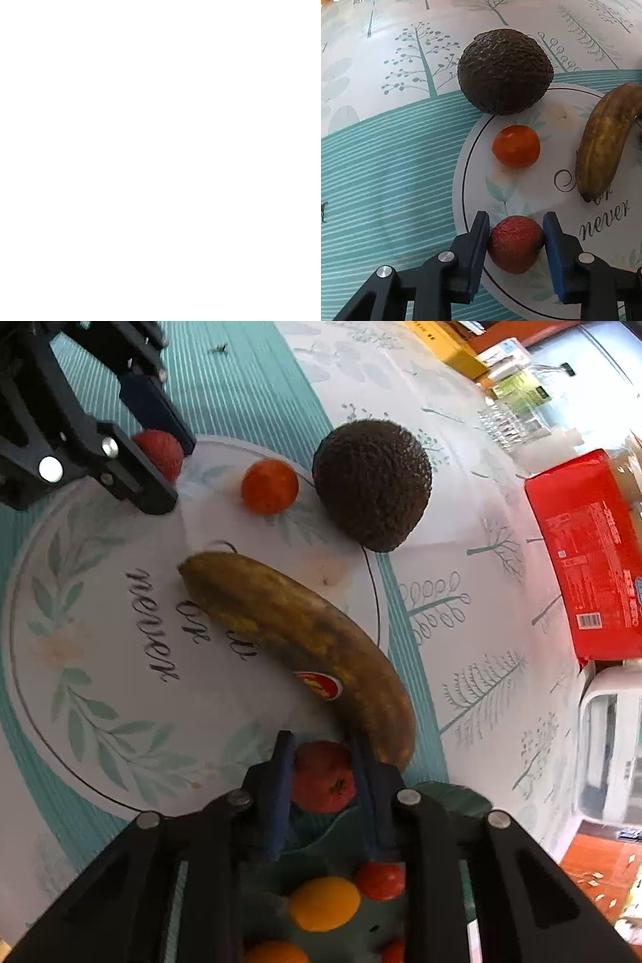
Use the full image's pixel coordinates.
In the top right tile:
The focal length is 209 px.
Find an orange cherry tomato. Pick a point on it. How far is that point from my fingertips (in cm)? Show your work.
Where the fingertips would meet: pixel (512, 220), depth ≈ 13.1 cm
Orange cherry tomato: pixel (515, 146), depth ≈ 12.6 cm
Forward = object depth - fingertip depth = 12.6 - 13.1 = -0.5 cm
Right of the fingertips ≈ 0.2 cm
Down from the fingertips ≈ -4.7 cm
Distance = √(forward² + right² + down²) = √((-0.5)² + 0.2² + (-4.7)²) = 4.7 cm
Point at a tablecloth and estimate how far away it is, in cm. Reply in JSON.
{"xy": [344, 156], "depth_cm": 12.4}
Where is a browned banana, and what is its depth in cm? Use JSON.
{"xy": [607, 140], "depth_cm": 13.0}
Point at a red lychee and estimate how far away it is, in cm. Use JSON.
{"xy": [514, 244], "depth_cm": 9.9}
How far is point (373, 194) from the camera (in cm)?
12.1
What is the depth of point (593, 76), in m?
0.194
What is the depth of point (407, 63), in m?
0.163
